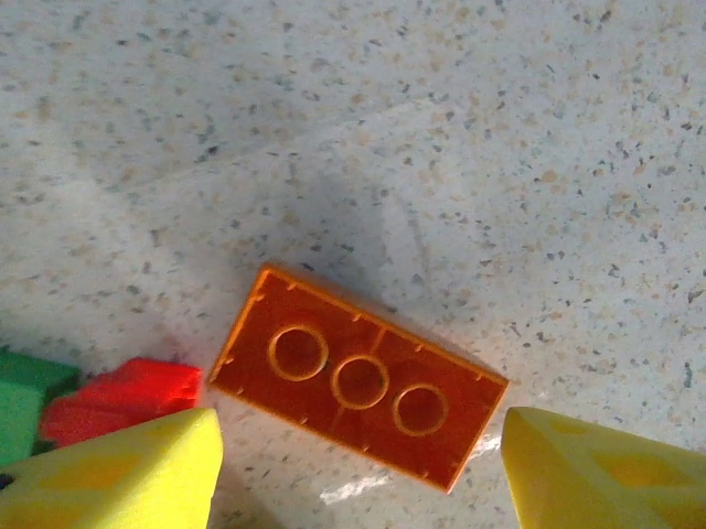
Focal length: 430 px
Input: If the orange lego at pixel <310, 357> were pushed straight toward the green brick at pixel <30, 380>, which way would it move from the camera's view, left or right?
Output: Left
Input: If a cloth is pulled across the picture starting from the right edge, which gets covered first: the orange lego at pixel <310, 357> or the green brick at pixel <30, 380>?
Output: The orange lego
